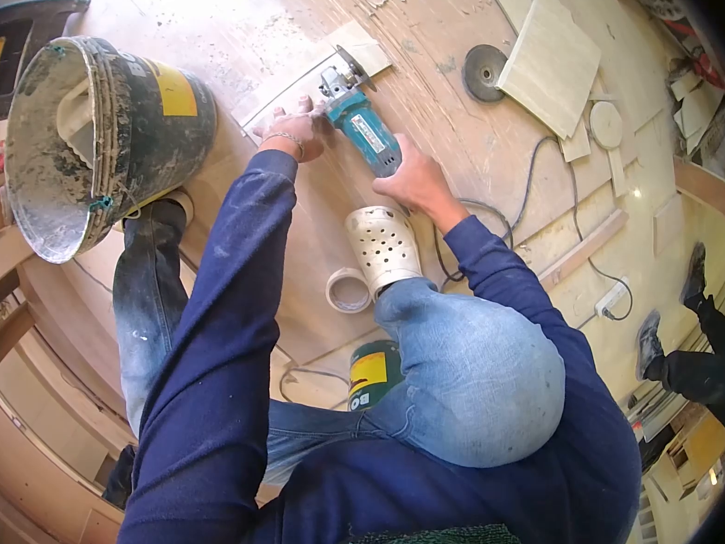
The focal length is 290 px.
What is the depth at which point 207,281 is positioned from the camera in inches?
7.78

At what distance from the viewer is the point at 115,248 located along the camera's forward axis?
0.381m

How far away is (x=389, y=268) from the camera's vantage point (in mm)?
508

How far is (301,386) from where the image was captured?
0.781 m

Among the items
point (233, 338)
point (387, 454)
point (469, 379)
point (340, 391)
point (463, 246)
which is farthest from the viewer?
point (340, 391)

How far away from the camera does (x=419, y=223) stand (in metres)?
0.548

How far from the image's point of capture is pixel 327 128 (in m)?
0.458

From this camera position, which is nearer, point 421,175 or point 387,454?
point 387,454

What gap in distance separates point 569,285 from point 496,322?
0.655 m

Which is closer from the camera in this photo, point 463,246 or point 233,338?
point 233,338

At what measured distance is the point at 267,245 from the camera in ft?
0.774

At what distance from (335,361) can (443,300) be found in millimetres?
515

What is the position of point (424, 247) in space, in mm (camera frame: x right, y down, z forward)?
(124, -49, 566)

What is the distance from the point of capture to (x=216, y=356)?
17.2 cm

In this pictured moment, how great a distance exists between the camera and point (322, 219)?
0.539 meters

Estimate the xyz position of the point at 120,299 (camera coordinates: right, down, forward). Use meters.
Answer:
(-0.405, 0.045, 0.355)

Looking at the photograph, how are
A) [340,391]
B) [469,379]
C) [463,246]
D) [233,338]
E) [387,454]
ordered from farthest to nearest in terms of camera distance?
1. [340,391]
2. [463,246]
3. [387,454]
4. [233,338]
5. [469,379]

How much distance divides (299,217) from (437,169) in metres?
0.275

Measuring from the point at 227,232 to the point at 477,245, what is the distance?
290 millimetres

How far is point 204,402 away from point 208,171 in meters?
0.488

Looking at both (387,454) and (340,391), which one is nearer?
(387,454)

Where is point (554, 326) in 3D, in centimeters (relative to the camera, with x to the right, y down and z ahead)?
(23.2, 6.3, 28.3)

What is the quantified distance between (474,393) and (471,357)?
1.04 inches
